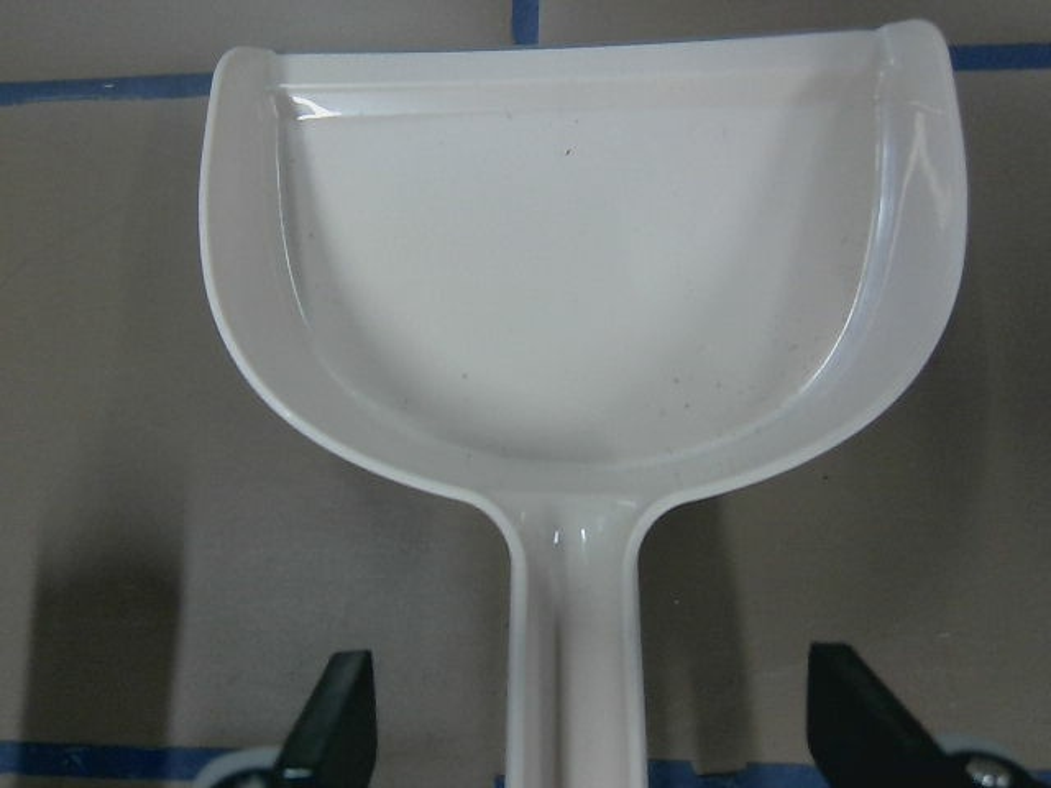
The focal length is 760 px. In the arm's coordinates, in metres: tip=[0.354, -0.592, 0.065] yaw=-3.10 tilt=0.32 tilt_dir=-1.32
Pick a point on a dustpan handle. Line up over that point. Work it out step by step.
Dustpan handle: pixel (567, 657)
Going straight down, the gripper lands at: (587, 654)
Gap right in the picture ≈ -0.005 m
Gap up in the picture ≈ 0.000 m
Picture right, in the arm's axes = (cos(yaw), sin(yaw)) = (cos(-3.10), sin(-3.10)) = (-0.999, -0.042)
Picture up, in the arm's axes = (-sin(yaw), cos(yaw)) = (0.042, -0.999)
Move = gap right * picture right + gap up * picture up = -0.005 * (-0.999, -0.042) + 0.000 * (0.042, -0.999) = (0.005, 0.000) m
Target = tip + move = (0.354, -0.592) + (0.005, 0.000) = (0.359, -0.592) m
Length of the move = sqrt(0.005^2 + 0.000^2) = 0.005 m
Lined up before moving (within 0.02 m)? 0.005 < 0.02, so yes
